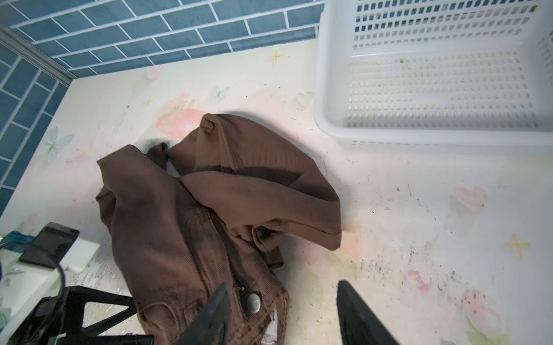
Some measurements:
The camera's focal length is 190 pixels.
> To centre the white perforated basket at <433, 71> in the photo, should the white perforated basket at <433, 71> be slid right or left, as seen from the camera?
a) left
b) right
a
> With columns numbered from the right edge, is the column shift that would bring the white perforated basket at <433, 71> to the centre positive or negative?
a) positive
b) negative
a
